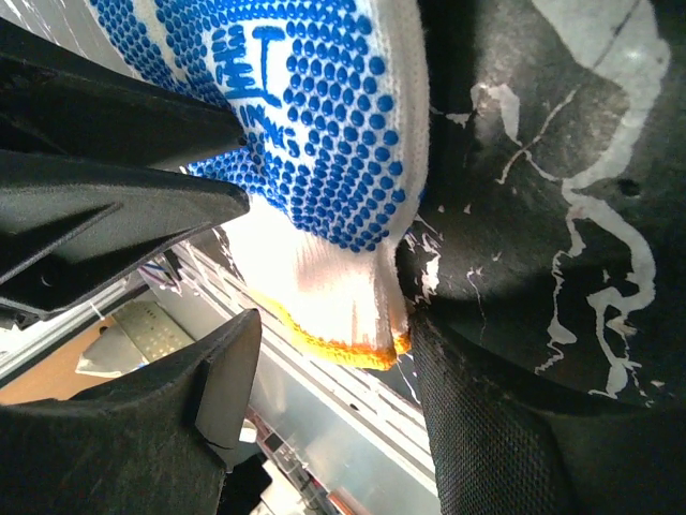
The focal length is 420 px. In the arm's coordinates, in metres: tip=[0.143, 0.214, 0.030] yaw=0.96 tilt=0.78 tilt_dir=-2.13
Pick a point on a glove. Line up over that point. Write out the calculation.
Glove: at (323, 81)
Spot straight below the gripper: (336, 317)
Error right in the image: about -0.008 m
Error up in the image: about 0.083 m
Image right, in the arm's axes = (cos(yaw), sin(yaw)) = (cos(0.96), sin(0.96)) = (0.574, 0.819)
Image up, in the arm's axes = (-sin(yaw), cos(yaw)) = (-0.819, 0.574)
Move = error right * image right + error up * image up = -0.008 * (0.574, 0.819) + 0.083 * (-0.819, 0.574) = (-0.073, 0.041) m
New position = tip + move = (0.143, 0.214) + (-0.073, 0.041) = (0.070, 0.255) m
Length of the move = sqrt((-0.073)^2 + 0.041^2) = 0.084 m
Lined up before the move (within 0.02 m)? 0.084 >= 0.02, so no
